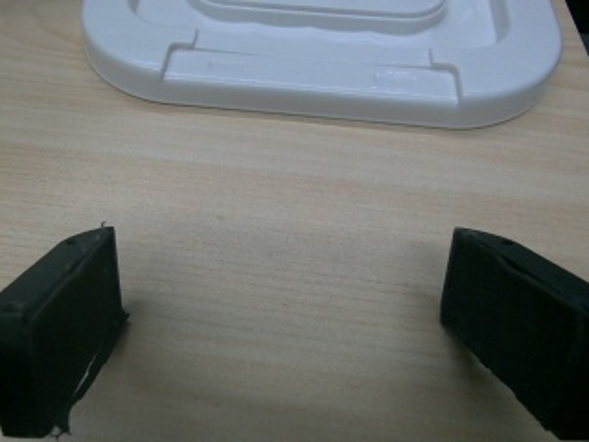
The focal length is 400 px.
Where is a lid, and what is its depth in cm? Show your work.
Position in the image: (317, 56)
Edge pixels: (91, 64), (556, 64)
Span in pixels = 556 - 91 = 465 px
Real span ≈ 15.2 cm
Depth = focal length * real span / span in pixels = 400 * 15.2 / 465 = 13.1 cm
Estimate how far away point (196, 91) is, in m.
0.129
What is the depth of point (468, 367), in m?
0.093
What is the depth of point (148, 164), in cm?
12.3
